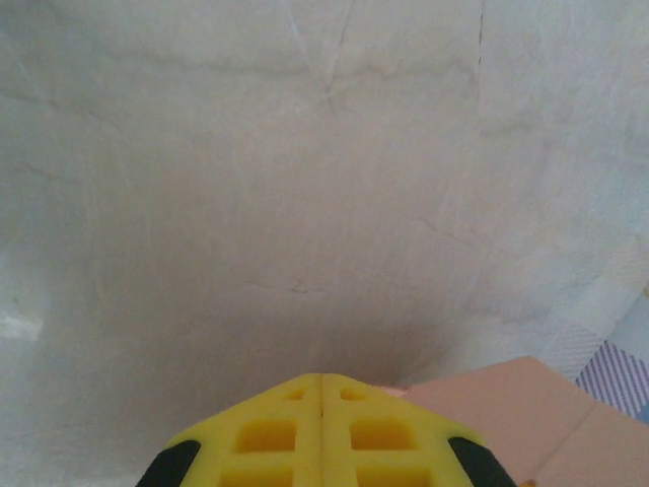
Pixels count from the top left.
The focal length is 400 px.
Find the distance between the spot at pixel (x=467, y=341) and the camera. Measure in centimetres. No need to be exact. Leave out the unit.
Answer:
27
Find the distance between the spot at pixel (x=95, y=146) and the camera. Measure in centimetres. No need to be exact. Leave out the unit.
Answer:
9
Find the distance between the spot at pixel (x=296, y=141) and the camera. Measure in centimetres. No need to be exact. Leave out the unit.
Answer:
12
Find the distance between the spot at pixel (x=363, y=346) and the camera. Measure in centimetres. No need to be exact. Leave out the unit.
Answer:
19
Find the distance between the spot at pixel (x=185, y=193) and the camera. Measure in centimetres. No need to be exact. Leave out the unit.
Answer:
11
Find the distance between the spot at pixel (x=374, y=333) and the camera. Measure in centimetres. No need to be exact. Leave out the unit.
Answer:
19
